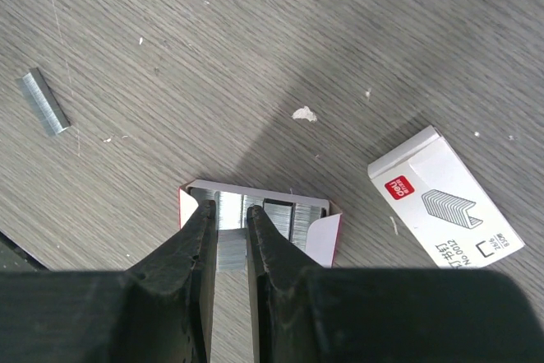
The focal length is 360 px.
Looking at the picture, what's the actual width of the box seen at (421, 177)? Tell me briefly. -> Maybe 3.0 centimeters.
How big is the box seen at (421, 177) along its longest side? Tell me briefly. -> 5.8 centimeters.
